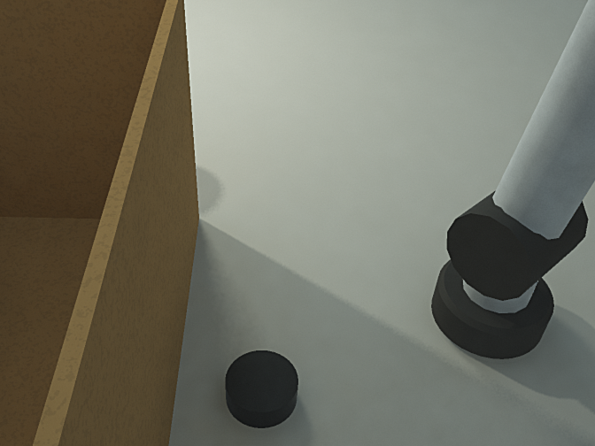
measured depth of the cap seen at [261, 388]:
448 mm
the cap seen at [261, 388] distance from the surface at [189, 183]:
175 mm
the surface at [547, 295] z-depth:
506 mm
the surface at [200, 28] to the surface at [434, 226] straight line:
461 mm
depth at the surface at [434, 226]:
610 mm
